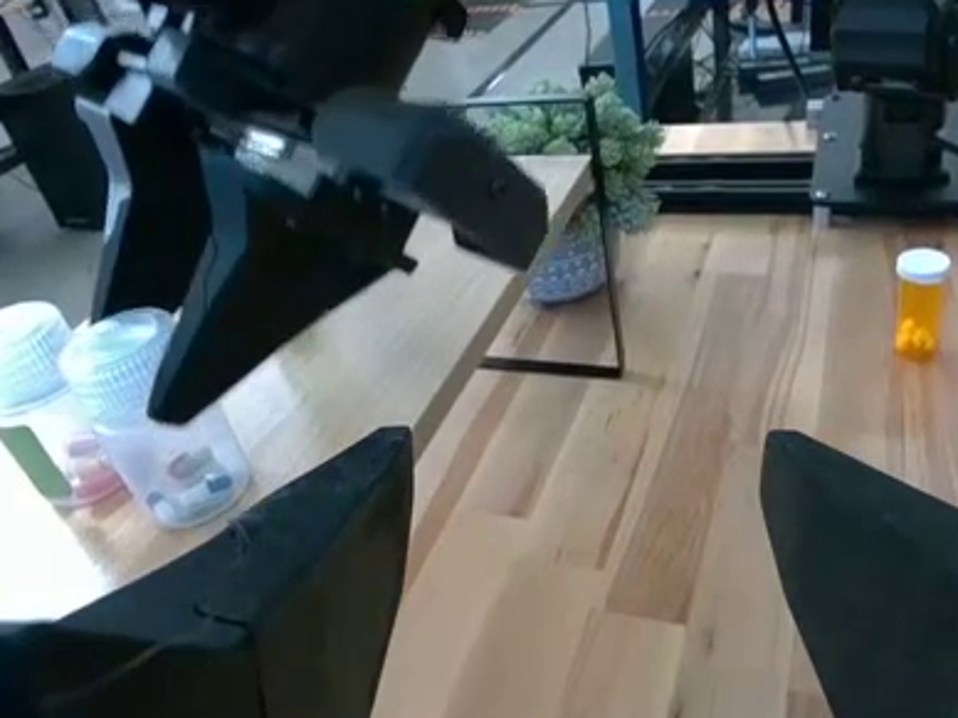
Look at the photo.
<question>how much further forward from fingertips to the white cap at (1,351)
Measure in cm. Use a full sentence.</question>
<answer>The fingertips would draw even with the white cap at (1,351) after a forward move of 12.0 cm.</answer>
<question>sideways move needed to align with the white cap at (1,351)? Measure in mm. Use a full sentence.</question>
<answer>The side offset from the fingertips to the white cap at (1,351) works out to 167 mm left.</answer>
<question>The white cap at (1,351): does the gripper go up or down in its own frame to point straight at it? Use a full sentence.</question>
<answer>For pointing at the white cap at (1,351), the required vertical shift in the gripper's frame is down.</answer>
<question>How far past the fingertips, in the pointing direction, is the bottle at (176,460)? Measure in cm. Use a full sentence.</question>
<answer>In the gripper's forward direction, the gap from the tips to the bottle at (176,460) measures 10.8 cm.</answer>
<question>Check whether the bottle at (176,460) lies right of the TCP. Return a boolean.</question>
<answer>false</answer>
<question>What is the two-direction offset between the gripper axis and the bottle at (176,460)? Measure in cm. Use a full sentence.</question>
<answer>The sideways and vertical offset from the gripper's axis to the bottle at (176,460) is 11.4 cm left and 5.9 cm down.</answer>
